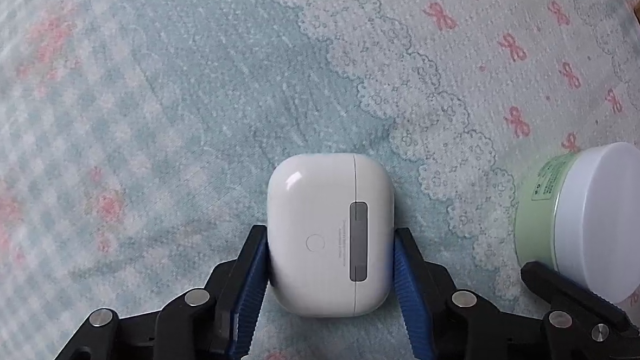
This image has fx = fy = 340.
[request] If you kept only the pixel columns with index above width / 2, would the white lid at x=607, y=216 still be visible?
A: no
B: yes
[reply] B
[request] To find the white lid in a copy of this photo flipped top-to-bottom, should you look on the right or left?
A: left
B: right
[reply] B
